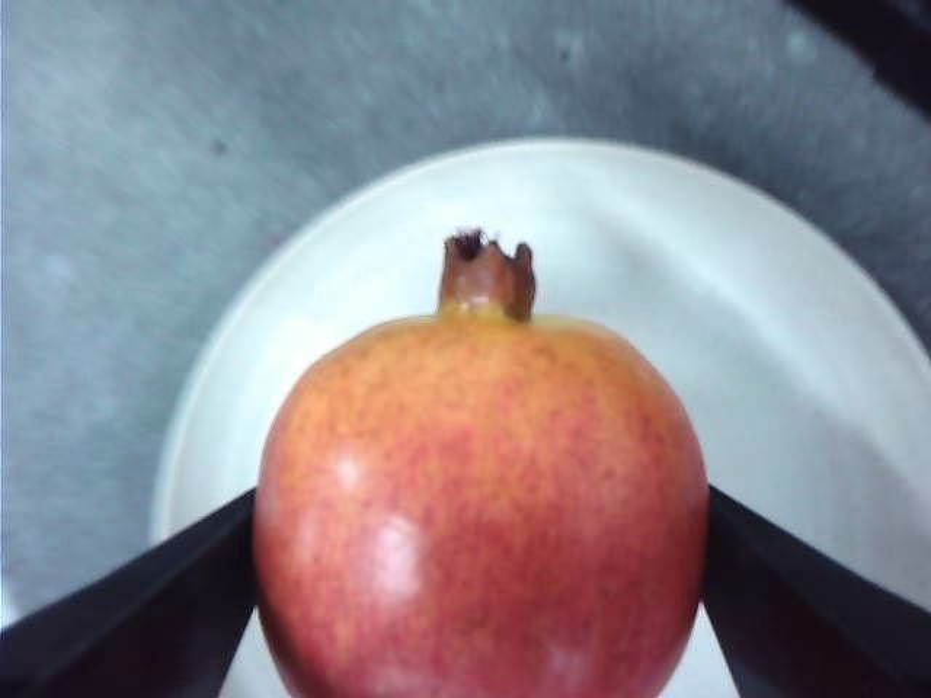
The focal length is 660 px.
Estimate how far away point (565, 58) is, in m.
0.199
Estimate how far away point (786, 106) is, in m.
0.182
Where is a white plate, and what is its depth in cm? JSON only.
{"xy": [800, 374], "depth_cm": 17.1}
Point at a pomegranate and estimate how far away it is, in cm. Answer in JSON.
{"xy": [483, 495], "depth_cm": 8.2}
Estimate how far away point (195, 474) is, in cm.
18.3
